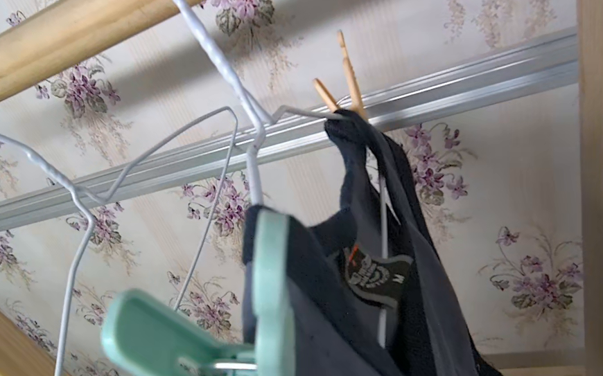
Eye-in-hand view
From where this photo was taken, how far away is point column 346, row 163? It's 29.1 centimeters away.
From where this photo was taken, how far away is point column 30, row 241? It's 70.5 centimeters away.
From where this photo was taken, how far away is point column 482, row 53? It's 43.4 centimeters away.
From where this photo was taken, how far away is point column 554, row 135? It's 46.2 centimeters away.
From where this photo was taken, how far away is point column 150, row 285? It's 70.7 centimeters away.
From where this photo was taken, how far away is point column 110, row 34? It's 23.5 centimeters away.
